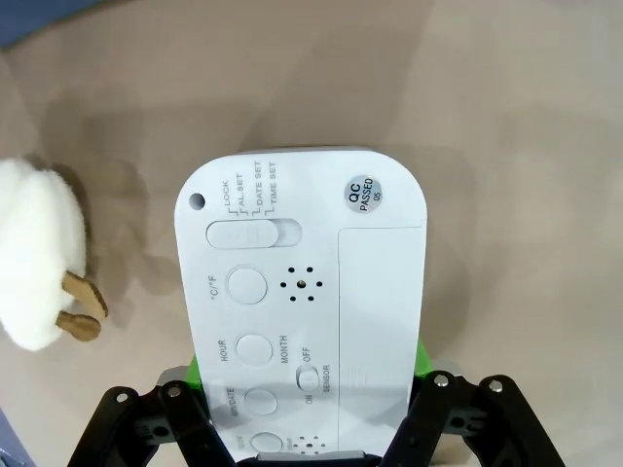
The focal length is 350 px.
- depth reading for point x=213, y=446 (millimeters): 74
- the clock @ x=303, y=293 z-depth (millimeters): 96
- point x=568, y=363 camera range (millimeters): 154
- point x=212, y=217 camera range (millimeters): 92
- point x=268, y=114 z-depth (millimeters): 130
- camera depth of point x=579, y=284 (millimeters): 141
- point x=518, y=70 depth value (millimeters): 118
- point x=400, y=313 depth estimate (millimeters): 98
